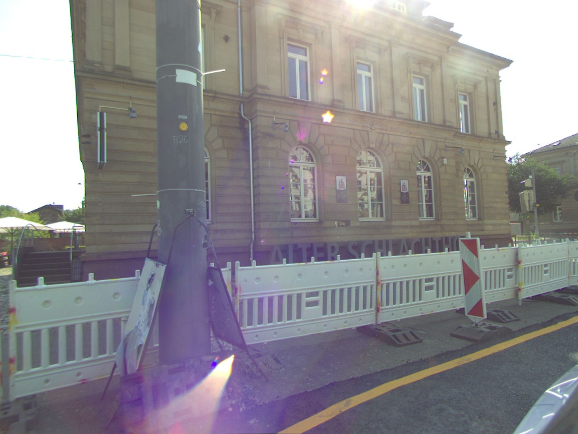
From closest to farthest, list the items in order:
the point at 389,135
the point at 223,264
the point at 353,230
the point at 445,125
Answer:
the point at 223,264 < the point at 353,230 < the point at 389,135 < the point at 445,125

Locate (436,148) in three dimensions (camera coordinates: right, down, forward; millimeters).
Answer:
(6717, -3024, 16744)

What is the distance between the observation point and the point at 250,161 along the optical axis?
40.9 feet

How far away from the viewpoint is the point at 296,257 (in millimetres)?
12616

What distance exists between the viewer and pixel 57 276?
968cm

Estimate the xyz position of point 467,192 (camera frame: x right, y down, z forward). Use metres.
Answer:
(9.30, -1.22, 19.31)

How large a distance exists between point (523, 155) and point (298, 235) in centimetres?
3733

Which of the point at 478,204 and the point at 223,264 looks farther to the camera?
the point at 478,204

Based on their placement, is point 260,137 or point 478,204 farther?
point 478,204

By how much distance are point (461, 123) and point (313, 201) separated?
9.91m

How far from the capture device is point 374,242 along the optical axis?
14.0 metres

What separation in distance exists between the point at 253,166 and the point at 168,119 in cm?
930

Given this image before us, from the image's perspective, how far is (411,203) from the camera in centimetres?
1578

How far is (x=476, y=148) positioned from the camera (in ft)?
62.4

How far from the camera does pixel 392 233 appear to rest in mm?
15133

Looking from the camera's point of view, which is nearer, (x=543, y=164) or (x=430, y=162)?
(x=430, y=162)

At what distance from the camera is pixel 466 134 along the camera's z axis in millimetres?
18655

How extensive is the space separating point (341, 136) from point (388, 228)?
13.6ft

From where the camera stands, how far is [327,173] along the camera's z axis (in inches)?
533

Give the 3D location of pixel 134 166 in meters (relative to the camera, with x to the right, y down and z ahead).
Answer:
(-4.65, -1.46, 10.51)

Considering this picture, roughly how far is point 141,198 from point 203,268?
2.90m

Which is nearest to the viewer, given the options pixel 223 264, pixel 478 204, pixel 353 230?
pixel 223 264

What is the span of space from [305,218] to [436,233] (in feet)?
22.1
